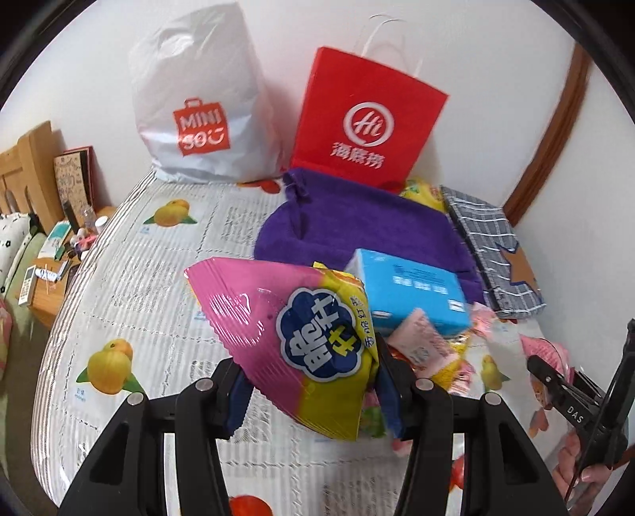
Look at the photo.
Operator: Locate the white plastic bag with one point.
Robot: (202, 118)
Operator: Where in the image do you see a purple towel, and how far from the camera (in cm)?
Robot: (357, 230), 39.3 centimetres
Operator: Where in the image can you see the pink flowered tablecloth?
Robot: no pink flowered tablecloth in this image
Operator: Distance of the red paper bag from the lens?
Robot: 34.8 centimetres
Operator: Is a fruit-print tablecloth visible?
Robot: yes
